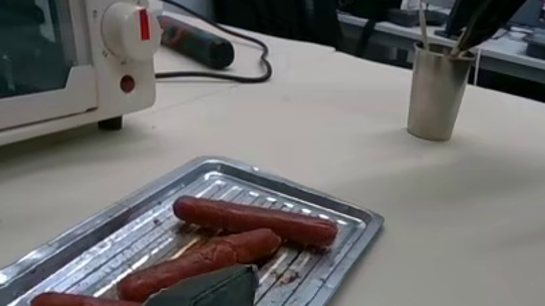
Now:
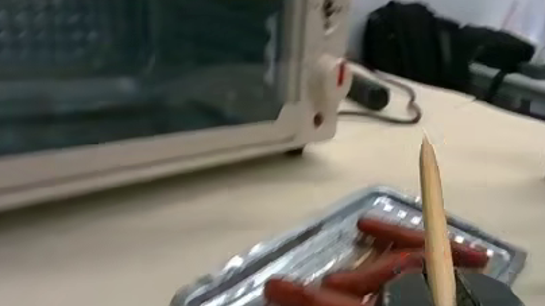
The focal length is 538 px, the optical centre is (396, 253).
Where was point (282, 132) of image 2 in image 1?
[79, 102]
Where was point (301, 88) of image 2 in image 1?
[93, 45]
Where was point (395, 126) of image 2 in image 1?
[243, 85]
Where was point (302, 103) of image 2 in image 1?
[99, 63]
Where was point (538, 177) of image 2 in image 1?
[400, 129]
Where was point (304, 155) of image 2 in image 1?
[124, 128]
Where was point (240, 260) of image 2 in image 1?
[5, 276]
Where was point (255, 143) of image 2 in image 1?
[38, 119]
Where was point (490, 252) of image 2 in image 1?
[341, 222]
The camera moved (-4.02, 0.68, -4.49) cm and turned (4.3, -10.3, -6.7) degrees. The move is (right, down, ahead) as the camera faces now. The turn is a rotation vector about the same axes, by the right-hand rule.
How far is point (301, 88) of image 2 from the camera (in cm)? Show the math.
Same point in image 1: (93, 45)
Lens distortion: small
Corrected for the turn = (93, 45) rotated by (-4.3, 10.3, 6.7) degrees = (236, 79)
Parallax in x = 236 - 301 = -65 px
Pixels from centre = 236 - 396 = -160 px
Depth = (focal length * move right - pixels from centre * move ahead) / parallax = (538 * (-4.02) - (-160) * (-4.49)) / (-65) = (-2162.76 - 718.4) / (-65) = -2881.16 / (-65) = 44.3 cm
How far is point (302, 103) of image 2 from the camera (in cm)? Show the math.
Same point in image 1: (99, 63)
Lens distortion: small
Corrected for the turn = (99, 63) rotated by (-4.3, 10.3, 6.7) degrees = (239, 95)
Parallax in x = 239 - 302 = -63 px
Pixels from centre = 239 - 396 = -157 px
Depth = (focal length * move right - pixels from centre * move ahead) / parallax = (538 * (-4.02) - (-157) * (-4.49)) / (-63) = (-2162.76 - 704.93) / (-63) = -2867.69 / (-63) = 45.5 cm
